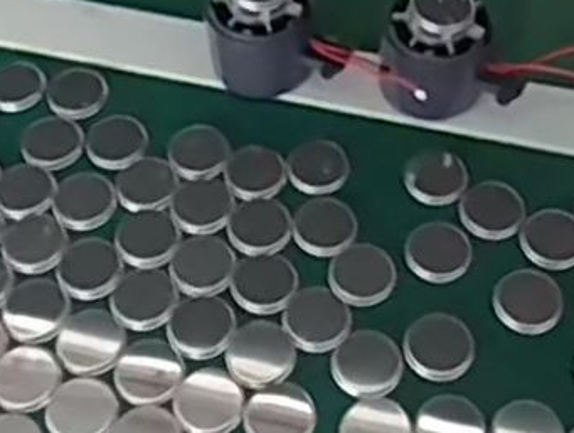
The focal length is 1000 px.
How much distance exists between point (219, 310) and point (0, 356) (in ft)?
0.327

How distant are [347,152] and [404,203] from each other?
0.131ft

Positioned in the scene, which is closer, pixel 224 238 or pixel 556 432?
pixel 556 432

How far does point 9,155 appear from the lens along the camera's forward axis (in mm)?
511

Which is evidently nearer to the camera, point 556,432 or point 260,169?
point 556,432

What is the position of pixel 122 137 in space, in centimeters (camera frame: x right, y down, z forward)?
(-8.4, -4.0, 51.4)

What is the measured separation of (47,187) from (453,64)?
0.207 m

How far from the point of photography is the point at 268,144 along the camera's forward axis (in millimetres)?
510

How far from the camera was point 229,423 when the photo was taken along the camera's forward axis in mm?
435

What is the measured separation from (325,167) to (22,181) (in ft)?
0.495

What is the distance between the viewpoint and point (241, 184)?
0.496m

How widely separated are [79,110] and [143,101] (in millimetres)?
33

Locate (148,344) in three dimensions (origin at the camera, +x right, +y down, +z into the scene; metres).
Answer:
(-0.062, 0.058, 0.454)

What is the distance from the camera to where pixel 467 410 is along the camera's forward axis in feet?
1.414

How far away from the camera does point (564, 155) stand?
506mm

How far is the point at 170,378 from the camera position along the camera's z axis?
0.445 metres

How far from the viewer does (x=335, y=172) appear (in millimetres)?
500

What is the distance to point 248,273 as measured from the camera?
1.542 feet

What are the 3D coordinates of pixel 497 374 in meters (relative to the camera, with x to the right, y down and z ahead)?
(0.093, 0.070, 0.442)

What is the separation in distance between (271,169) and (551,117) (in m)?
0.161
